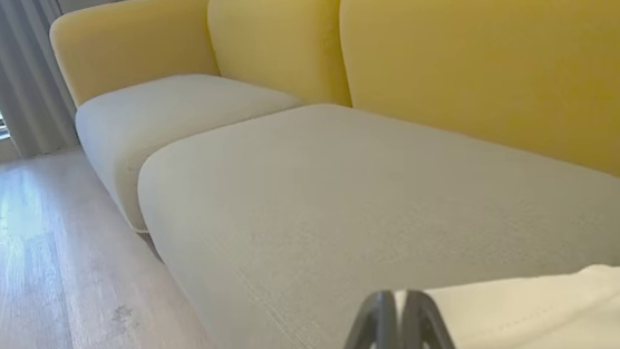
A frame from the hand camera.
(1) For my depth test, please say which of the point at (312, 248) and the point at (589, 225) is the farther object. Answer in a sentence.
Solution: It would be the point at (312, 248).
(2) From the viewpoint of this shot, is the point at (168, 74) under 6 m away? Answer yes or no.
Solution: Yes
(3) Is the point at (35, 177) more in the foreground than the point at (271, 0)? Answer yes or no.
Solution: No
(4) Find the distance between the point at (21, 152) and the camera. In m, please. No need to be exact. Tell me briefly.
Solution: 3.2 m, roughly.
(5) How far is the point at (200, 105) from me, looking through this camera? In m, please. No need to be exact. Tell me briefly.
Solution: 1.7 m.
(6) Estimate the distance that separates the point at (200, 105) and the point at (312, 248). In m, please. No need to be exact. Tell me briefly.
Solution: Estimated: 1.1 m.
